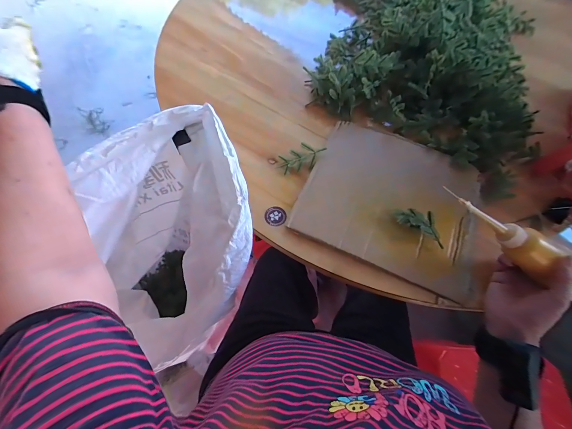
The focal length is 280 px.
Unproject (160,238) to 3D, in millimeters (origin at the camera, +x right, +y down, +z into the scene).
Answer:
(-349, 67, 769)

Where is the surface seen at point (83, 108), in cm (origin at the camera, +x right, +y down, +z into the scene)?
(-105.3, -55.3, 144.5)

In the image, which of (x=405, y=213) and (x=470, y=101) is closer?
(x=405, y=213)

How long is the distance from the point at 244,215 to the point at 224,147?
0.368 feet

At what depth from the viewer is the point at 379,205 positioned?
458 mm

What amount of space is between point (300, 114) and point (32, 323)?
1.630 ft

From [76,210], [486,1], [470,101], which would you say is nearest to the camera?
[76,210]

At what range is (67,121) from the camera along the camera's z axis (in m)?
1.403

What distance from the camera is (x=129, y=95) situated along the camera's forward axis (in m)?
1.530

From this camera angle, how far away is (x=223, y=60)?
0.602 meters

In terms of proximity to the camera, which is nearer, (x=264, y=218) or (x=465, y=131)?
(x=264, y=218)

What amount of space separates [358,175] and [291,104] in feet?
0.701

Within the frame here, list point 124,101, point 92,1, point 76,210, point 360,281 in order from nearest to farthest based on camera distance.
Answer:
1. point 76,210
2. point 360,281
3. point 124,101
4. point 92,1

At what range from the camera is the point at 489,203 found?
0.473m

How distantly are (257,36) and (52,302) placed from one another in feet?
2.107

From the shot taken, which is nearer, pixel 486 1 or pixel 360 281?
pixel 360 281

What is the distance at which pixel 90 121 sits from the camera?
4.671 feet

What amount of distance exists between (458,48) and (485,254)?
0.372 m

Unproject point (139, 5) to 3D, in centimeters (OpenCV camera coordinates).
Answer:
(-99.4, -141.6, 188.0)

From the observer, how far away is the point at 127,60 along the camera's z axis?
1643mm

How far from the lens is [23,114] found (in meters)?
0.277

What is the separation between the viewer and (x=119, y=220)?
1.622 ft

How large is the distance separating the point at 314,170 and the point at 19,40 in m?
0.398
